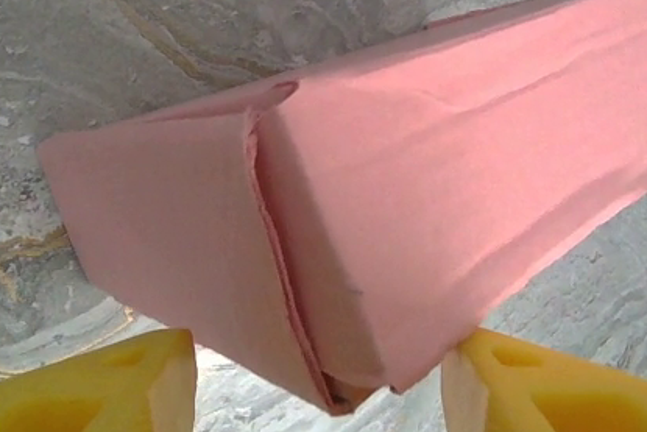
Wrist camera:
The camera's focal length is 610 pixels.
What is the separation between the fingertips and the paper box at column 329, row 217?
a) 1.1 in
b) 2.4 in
a)

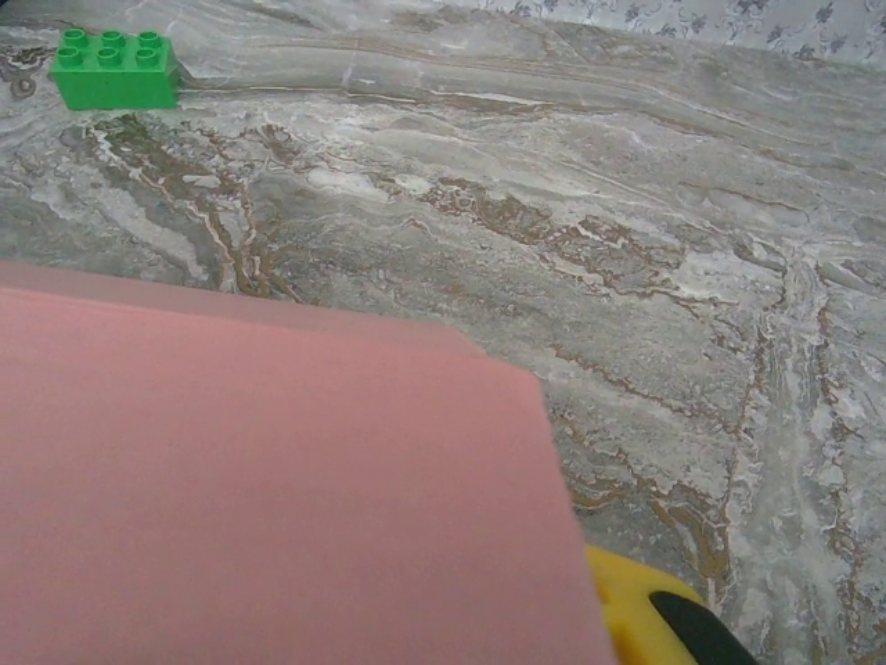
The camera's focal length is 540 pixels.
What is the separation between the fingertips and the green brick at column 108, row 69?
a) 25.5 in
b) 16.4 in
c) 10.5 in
c)

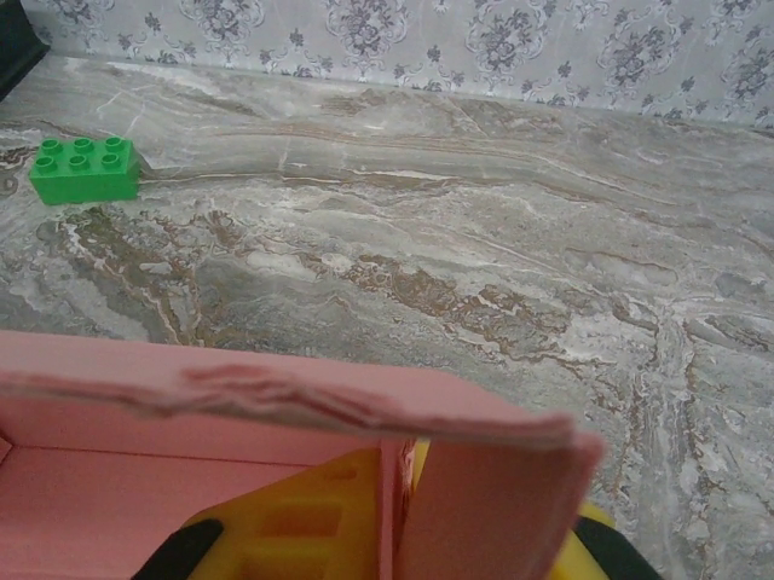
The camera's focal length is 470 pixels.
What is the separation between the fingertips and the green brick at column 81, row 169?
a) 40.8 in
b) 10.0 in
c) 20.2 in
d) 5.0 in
b)

